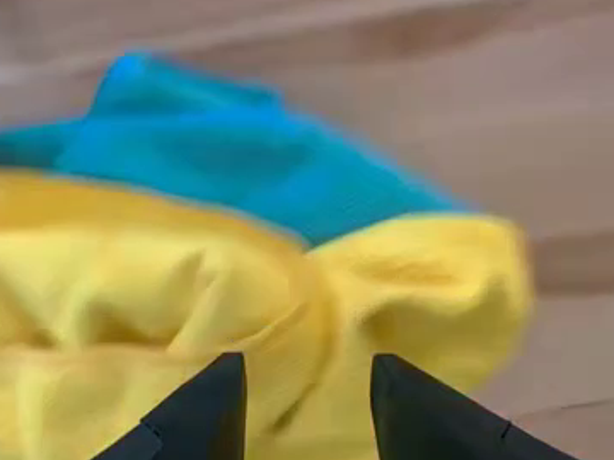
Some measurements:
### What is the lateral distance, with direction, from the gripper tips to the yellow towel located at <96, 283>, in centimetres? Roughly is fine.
Left by 6 centimetres

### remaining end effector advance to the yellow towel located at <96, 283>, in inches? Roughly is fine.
Around 2 inches

